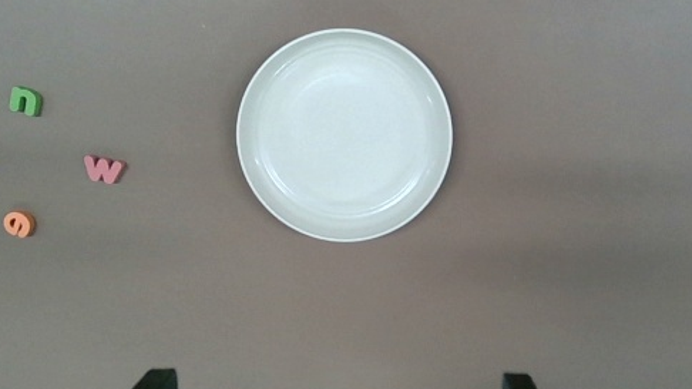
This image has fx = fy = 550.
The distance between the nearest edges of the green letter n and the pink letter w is 6 cm.
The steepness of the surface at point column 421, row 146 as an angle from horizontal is 22 deg.
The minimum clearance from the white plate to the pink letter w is 12 cm.
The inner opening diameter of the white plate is 19 cm.
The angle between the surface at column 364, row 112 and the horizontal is 1 deg.
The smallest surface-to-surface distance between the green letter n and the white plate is 19 cm.
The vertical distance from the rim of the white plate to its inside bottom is 2 cm.
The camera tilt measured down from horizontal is 74 deg.
